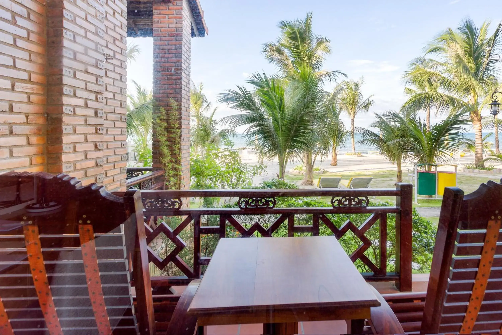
Who's farther from the camera here, the red brick at (27, 108) or the balcony railing at (278, 223)?
=> The balcony railing.
Need the balcony railing at (278, 223)'s length. [centimeters]
=> 179 cm.
How wide must the gripper open to fit around the wooden balcony post at (403, 236)? [centimeters]
=> 10 cm.
